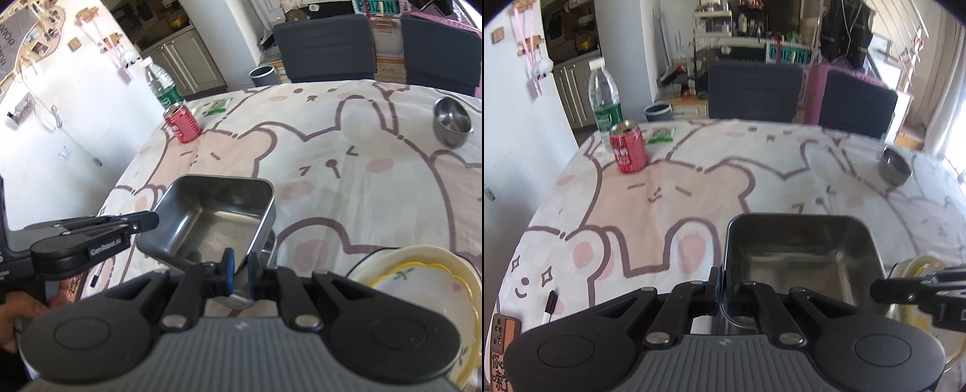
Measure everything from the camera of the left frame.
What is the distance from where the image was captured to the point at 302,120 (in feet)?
1.375

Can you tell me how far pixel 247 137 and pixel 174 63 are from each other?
7.751ft

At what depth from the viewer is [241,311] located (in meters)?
0.249

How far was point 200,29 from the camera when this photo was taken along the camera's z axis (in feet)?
5.374

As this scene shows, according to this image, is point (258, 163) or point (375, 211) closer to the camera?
point (375, 211)

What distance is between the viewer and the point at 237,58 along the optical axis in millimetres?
1855

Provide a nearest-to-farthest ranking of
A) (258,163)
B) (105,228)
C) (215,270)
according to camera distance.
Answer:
(215,270), (105,228), (258,163)

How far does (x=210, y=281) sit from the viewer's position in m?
0.090

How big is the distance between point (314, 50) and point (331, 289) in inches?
35.69

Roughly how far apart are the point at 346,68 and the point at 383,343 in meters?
0.950

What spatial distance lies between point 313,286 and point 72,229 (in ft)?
0.681

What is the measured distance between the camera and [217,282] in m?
0.091

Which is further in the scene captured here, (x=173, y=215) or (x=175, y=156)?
(x=175, y=156)

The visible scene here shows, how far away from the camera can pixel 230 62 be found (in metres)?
1.928

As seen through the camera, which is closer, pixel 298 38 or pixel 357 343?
pixel 357 343

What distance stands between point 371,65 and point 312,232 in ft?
2.622

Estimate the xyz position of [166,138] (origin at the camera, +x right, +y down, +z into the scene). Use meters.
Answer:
(-0.215, -0.192, 0.604)

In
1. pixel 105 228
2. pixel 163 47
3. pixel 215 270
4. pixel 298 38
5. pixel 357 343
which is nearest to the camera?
pixel 357 343

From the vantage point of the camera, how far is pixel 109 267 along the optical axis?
0.406 meters

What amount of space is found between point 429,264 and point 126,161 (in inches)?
46.60

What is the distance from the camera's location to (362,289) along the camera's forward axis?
0.069 metres

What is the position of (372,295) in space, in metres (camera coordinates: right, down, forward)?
(0.046, 0.032, 0.064)

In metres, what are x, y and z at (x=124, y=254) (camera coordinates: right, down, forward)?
(-0.238, 0.102, 0.409)
